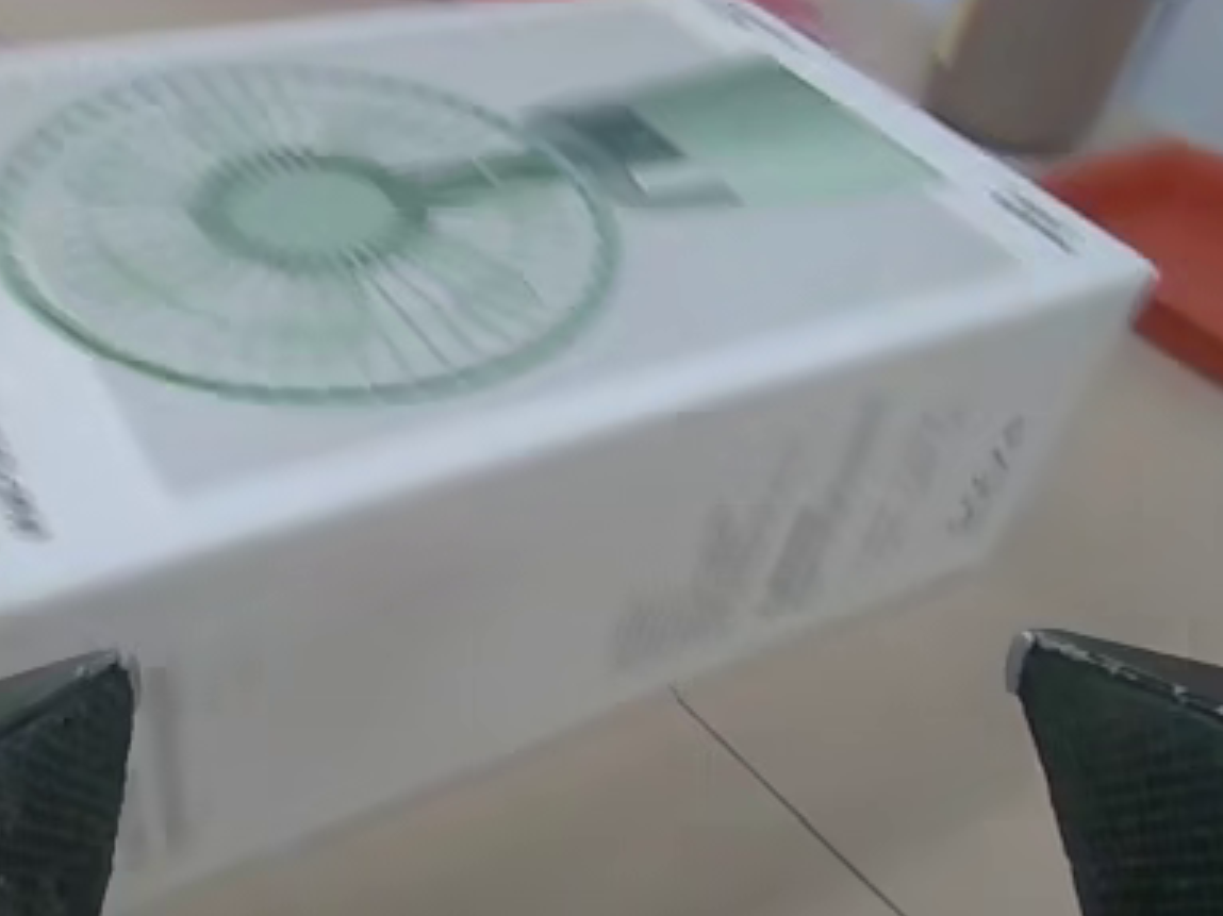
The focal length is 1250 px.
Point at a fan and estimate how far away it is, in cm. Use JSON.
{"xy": [257, 231], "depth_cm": 20.4}
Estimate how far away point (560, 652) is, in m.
0.227
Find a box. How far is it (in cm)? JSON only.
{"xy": [426, 375], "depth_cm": 18.4}
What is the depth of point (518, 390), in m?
0.186
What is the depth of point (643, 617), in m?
0.233
